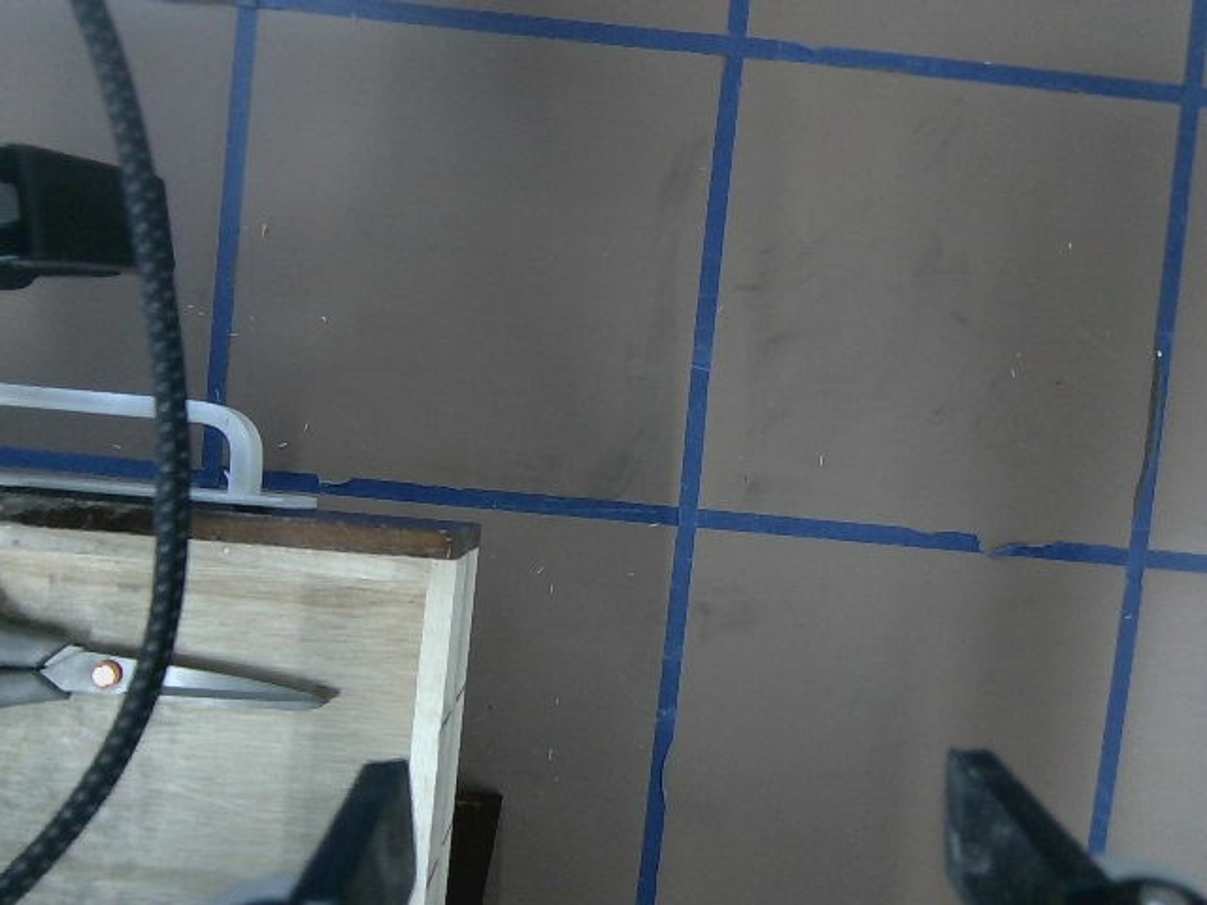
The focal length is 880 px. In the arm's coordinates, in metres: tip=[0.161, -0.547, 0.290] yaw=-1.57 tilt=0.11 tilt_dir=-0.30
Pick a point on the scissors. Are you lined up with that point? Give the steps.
Scissors: pixel (44, 668)
Spot straight below the gripper: (618, 568)
Error right in the picture ≈ -0.216 m
Error up in the picture ≈ -0.015 m
Picture right, in the arm's axes = (cos(yaw), sin(yaw)) = (cos(-1.57), sin(-1.57)) = (0.001, -1.000)
Picture up, in the arm's axes = (-sin(yaw), cos(yaw)) = (1.000, 0.001)
Move = error right · picture right + error up · picture up = -0.216 · (0.001, -1.000) + (-0.015) · (1.000, 0.001) = (-0.015, 0.216) m
Target = tip + move = (0.161, -0.547) + (-0.015, 0.216) = (0.146, -0.331) m
Distance to move = √((-0.015)² + 0.216²) = 0.217 m
Lined up (within 0.02 m)? 0.217 ≥ 0.02, so no
